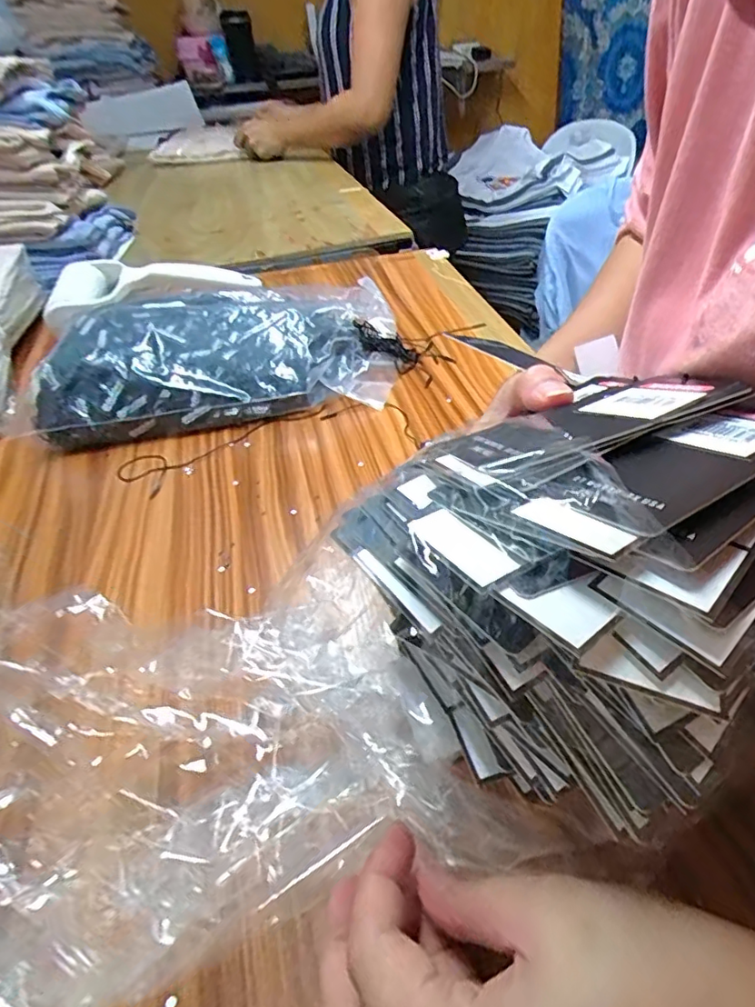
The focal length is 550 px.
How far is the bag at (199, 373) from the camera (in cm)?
45.4
